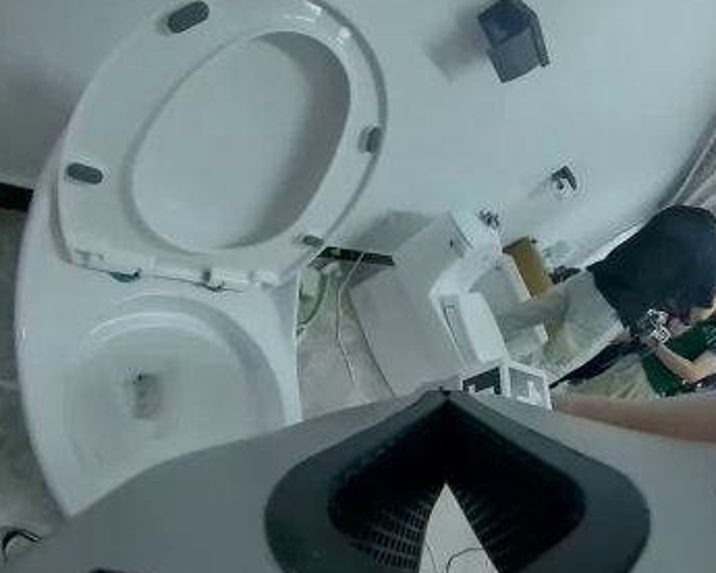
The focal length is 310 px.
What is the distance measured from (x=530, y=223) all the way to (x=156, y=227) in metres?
2.324

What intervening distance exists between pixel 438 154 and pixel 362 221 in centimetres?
42.0

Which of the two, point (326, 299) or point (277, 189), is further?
point (326, 299)

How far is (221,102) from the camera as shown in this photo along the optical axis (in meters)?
0.316

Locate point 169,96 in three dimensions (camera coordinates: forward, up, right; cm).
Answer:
(27.2, 17.8, -20.1)

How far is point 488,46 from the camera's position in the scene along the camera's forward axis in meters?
0.610

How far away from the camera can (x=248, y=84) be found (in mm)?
312

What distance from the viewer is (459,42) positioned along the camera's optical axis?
59.0 cm

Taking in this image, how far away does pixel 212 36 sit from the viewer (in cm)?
24.1

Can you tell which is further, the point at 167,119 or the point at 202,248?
the point at 202,248

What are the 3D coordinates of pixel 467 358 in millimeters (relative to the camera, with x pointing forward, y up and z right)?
(1150, -285, 407)

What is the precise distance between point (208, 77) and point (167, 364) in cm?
49.9

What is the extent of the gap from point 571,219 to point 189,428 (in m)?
2.934

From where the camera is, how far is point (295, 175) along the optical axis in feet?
1.426

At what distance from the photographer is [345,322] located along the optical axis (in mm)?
1416

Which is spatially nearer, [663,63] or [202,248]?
[202,248]

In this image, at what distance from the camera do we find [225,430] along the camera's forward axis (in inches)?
22.14
